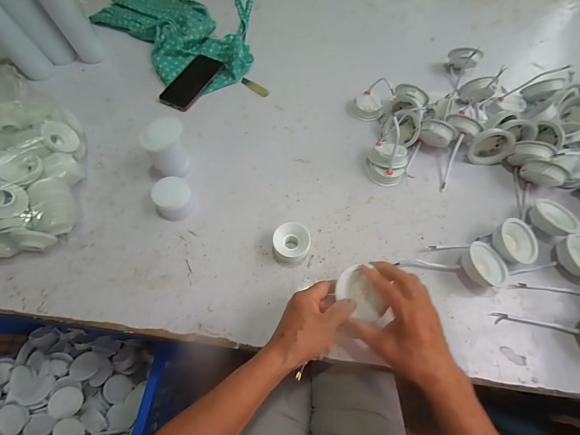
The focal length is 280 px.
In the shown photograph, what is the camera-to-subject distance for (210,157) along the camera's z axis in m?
0.55

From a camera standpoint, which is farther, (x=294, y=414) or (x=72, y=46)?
(x=72, y=46)

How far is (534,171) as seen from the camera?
48.6 cm

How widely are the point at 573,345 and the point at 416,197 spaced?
301 millimetres

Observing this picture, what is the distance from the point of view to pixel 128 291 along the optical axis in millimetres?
437

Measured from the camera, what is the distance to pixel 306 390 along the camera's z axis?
0.47 metres

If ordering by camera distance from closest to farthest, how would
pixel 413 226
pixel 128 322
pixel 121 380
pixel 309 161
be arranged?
1. pixel 128 322
2. pixel 413 226
3. pixel 309 161
4. pixel 121 380

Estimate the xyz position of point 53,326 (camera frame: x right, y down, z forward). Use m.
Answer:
(-0.692, 0.320, 0.816)

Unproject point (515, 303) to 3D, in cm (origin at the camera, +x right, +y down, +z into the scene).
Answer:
(34.0, 13.0, 42.2)

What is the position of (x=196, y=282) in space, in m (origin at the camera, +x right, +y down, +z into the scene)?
(-0.149, 0.104, 0.446)

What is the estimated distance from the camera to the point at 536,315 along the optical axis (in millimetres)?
413

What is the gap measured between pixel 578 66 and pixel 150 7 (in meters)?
1.11

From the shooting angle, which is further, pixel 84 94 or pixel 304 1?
pixel 304 1

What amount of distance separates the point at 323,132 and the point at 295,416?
20.41 inches

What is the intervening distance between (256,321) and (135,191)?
1.079ft

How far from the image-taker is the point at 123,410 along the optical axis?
2.424ft

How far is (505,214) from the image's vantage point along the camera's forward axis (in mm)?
496

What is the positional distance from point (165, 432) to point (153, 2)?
1.00 meters

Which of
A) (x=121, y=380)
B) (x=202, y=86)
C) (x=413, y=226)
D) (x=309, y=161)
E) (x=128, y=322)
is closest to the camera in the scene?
(x=128, y=322)

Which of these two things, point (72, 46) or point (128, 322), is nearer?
point (128, 322)

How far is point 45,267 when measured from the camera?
45.9 centimetres

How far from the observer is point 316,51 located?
68.7cm

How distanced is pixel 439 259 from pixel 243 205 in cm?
34.4
